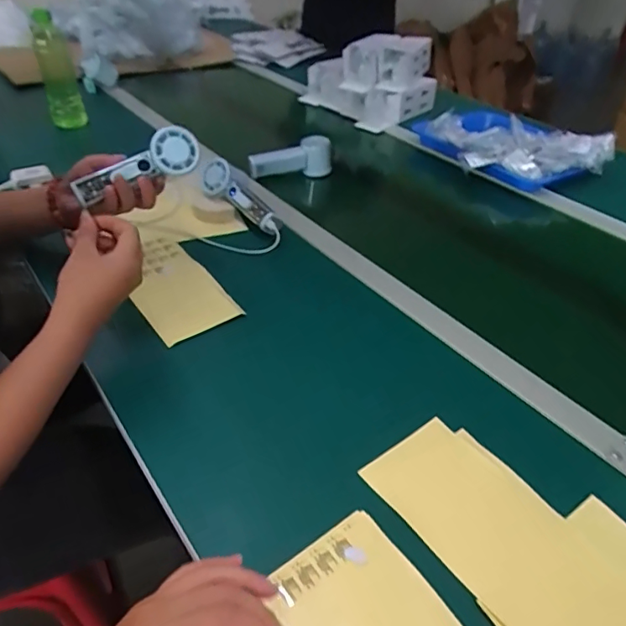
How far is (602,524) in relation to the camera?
42.7 centimetres

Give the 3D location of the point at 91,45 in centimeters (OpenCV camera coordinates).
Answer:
(-66.2, -80.0, 152.1)

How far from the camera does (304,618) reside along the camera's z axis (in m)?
0.35

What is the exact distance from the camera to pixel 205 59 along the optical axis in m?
1.61

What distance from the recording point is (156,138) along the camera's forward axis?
0.59 meters

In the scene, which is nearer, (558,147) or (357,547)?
(357,547)

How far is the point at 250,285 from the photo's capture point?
71.4 cm

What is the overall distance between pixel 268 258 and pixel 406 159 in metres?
0.61

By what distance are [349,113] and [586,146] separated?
0.55m

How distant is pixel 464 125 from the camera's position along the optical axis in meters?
1.12

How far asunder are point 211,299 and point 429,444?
1.078 feet

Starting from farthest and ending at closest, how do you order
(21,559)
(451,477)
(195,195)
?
(195,195), (21,559), (451,477)

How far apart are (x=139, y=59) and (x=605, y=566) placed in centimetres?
162.5

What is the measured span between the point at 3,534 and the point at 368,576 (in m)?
0.44

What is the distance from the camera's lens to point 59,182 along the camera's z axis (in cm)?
65.5

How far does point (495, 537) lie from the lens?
1.369ft

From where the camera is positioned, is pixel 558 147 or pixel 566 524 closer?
pixel 566 524

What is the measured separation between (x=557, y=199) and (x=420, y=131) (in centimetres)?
30.8

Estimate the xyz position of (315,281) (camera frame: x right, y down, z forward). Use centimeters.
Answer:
(0.4, -4.3, 69.6)

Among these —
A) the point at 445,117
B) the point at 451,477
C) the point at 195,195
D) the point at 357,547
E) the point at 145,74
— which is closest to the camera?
the point at 357,547

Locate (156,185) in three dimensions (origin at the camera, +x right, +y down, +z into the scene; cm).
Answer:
(-19.6, -15.9, 63.5)

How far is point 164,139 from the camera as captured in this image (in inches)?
23.72

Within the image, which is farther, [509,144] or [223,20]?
[223,20]
